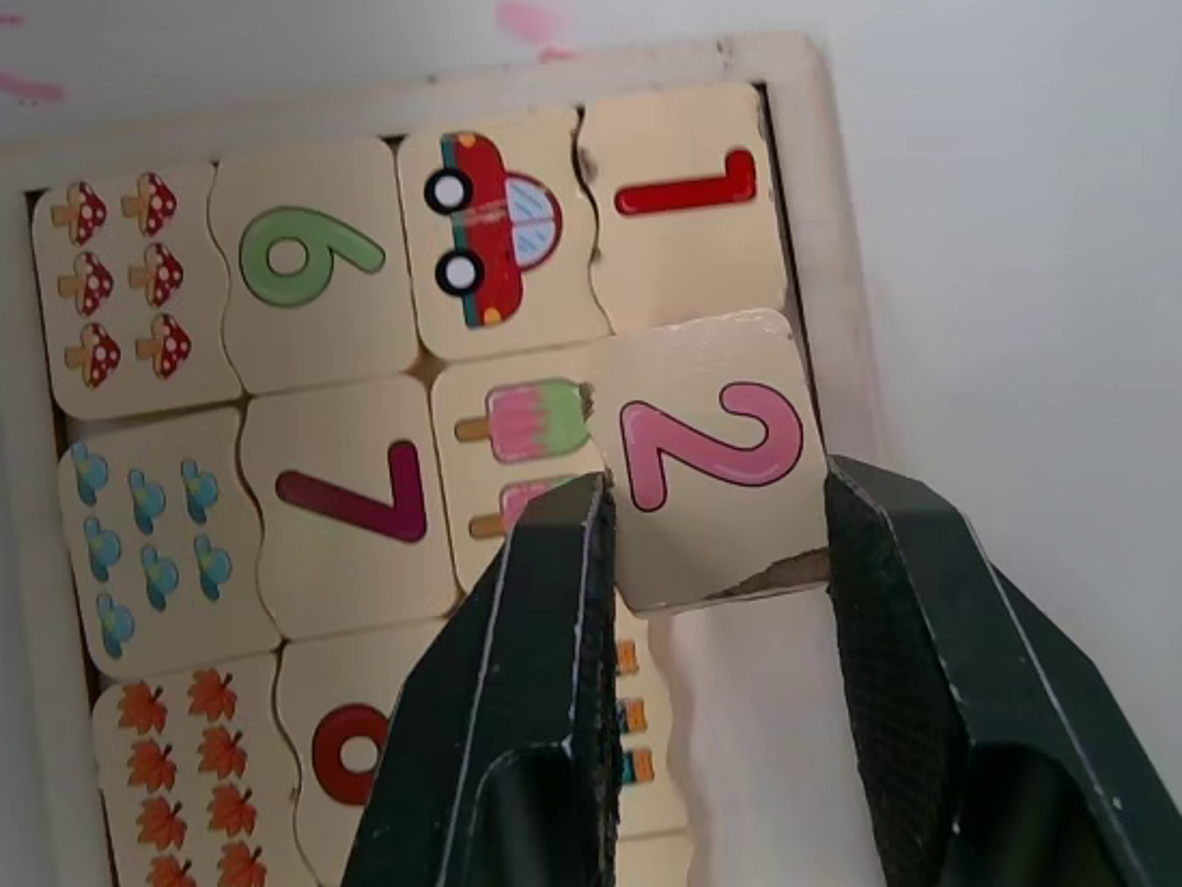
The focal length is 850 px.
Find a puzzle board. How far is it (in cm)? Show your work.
Position in the image: (308, 341)
Opposite edges: (21, 547), (874, 442)
Span in pixels = √((874 − 21)² + (547 − 442)²) = 859 px
Actual span ≈ 13.0 cm
Depth = focal length × actual span ÷ span in pixels = 850 × 13.0 ÷ 859 = 12.9 cm
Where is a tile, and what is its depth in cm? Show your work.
Position in the image: (308, 216)
Opposite edges: (298, 146), (326, 383)
Span in pixels = √((326 − 298)² + (383 − 146)²) = 239 px
Actual span ≈ 3.7 cm
Depth = focal length × actual span ÷ span in pixels = 850 × 3.7 ÷ 239 = 13.2 cm
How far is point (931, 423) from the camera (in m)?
0.130
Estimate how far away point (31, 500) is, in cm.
12.6
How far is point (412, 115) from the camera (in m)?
0.128
